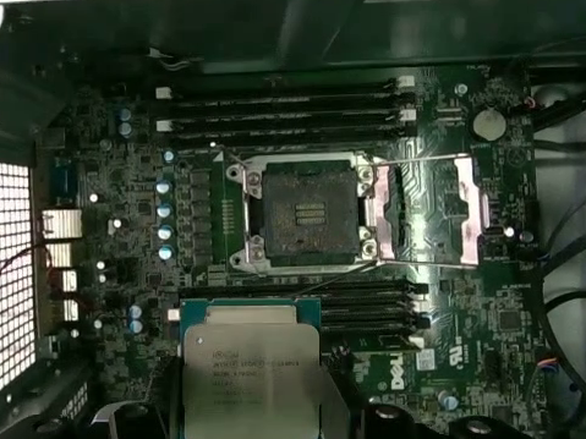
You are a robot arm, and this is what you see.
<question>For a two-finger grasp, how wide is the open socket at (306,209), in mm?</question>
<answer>Probably around 71 mm.</answer>
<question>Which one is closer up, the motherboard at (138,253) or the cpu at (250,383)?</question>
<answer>Closer: the cpu</answer>
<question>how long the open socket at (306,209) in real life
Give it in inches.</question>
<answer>It comes to about 5.4 in.</answer>
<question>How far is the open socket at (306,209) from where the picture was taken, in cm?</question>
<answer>30.6 cm.</answer>
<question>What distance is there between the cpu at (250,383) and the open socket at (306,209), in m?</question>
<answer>~0.168 m</answer>
